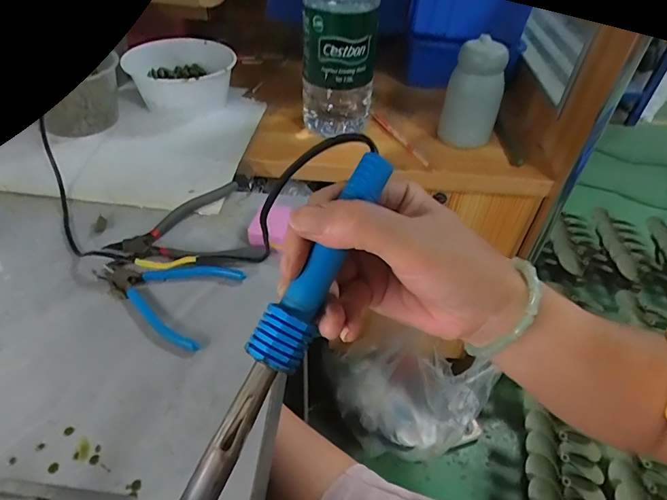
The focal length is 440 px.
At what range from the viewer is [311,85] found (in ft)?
2.183

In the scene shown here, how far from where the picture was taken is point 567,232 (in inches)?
62.22

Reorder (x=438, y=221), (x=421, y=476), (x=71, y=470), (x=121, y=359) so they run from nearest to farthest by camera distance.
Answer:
(x=438, y=221), (x=71, y=470), (x=121, y=359), (x=421, y=476)

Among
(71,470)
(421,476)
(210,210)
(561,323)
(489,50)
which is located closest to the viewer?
(561,323)

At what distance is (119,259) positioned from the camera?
0.477 m

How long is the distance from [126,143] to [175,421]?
1.478ft

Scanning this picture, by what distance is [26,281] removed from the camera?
0.465 m

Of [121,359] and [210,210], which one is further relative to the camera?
[210,210]

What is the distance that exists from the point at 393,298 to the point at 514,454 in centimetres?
104.7

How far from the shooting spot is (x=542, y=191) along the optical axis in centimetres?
65.4

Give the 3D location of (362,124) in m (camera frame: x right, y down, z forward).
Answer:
(0.051, -0.220, 0.769)

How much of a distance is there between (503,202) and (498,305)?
0.500 m

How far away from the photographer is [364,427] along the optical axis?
3.043 ft

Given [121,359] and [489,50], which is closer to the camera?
[121,359]

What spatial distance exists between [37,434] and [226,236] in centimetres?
26.5

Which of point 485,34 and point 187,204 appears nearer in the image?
point 187,204

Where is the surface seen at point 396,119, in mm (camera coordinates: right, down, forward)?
(111, -231, 780)

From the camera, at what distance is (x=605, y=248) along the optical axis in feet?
4.969

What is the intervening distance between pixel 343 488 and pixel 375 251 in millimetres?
356

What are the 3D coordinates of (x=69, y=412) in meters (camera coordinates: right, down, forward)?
(-0.218, 0.134, 0.363)

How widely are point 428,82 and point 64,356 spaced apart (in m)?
0.757

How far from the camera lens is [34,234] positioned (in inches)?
20.43

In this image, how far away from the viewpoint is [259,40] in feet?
3.034
